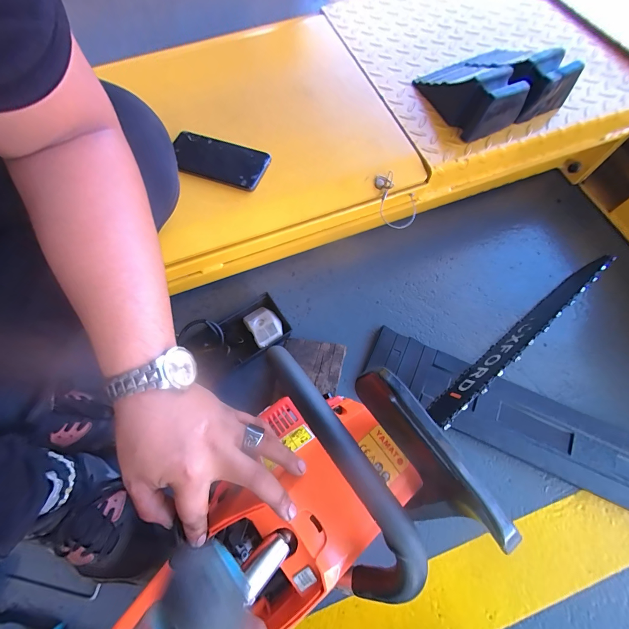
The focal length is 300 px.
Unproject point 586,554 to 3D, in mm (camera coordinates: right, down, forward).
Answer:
(398, 352, 433)

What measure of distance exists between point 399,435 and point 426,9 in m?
0.816

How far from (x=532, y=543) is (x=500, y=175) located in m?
0.593

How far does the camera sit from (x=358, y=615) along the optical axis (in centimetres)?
42.1

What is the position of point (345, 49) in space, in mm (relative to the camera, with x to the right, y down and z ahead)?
(63, -539, 603)

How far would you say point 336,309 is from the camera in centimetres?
58.7

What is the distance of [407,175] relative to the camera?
0.460 metres

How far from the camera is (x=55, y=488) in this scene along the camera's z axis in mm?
359

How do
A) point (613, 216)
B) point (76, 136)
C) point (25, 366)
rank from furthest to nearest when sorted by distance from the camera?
1. point (613, 216)
2. point (25, 366)
3. point (76, 136)

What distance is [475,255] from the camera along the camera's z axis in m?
0.617

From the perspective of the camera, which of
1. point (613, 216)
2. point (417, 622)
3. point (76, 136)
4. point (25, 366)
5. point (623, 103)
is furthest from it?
point (613, 216)

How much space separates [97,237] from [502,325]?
2.087 ft

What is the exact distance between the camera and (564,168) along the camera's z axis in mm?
645

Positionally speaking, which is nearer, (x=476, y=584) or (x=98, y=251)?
(x=98, y=251)

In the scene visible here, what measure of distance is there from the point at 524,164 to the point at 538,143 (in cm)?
3.6

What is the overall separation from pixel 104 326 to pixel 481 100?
57.5 centimetres

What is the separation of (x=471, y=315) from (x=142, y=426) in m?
0.561

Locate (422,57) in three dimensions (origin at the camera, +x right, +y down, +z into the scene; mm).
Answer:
(204, -487, 561)

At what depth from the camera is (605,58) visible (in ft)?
1.670

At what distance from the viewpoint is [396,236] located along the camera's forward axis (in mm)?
643

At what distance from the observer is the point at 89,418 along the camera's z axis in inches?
17.45

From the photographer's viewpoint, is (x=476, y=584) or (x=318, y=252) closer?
(x=476, y=584)

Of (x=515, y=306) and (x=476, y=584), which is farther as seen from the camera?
(x=515, y=306)
